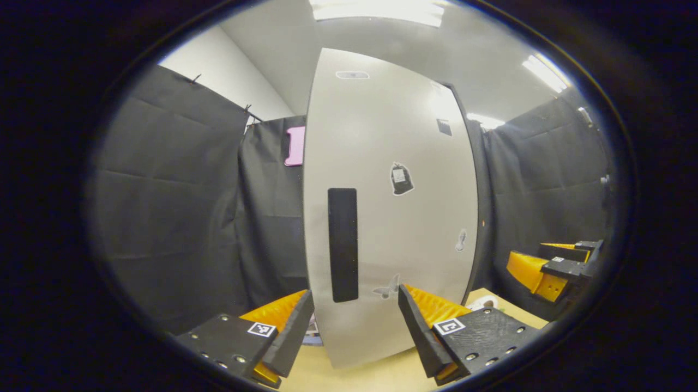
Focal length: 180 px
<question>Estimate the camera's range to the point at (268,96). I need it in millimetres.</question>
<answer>1879mm</answer>
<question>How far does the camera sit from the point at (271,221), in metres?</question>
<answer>0.964m</answer>
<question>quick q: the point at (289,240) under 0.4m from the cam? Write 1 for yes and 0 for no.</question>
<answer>0</answer>
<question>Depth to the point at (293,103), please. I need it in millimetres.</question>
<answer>2537mm</answer>
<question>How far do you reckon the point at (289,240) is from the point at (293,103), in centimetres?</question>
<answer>277.7cm</answer>
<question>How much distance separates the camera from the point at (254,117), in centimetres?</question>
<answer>121.2cm</answer>
